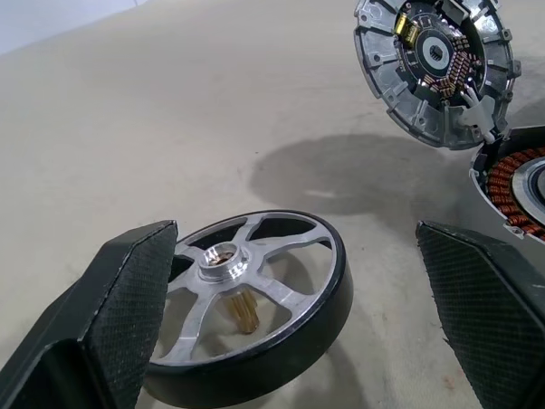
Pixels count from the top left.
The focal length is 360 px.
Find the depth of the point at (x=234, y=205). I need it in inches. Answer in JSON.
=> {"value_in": 7.6}
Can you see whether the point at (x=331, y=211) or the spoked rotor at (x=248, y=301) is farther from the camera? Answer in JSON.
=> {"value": "point at (x=331, y=211)"}
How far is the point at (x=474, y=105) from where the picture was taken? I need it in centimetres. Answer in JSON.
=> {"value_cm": 15.1}
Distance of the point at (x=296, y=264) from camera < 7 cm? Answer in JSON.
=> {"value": false}
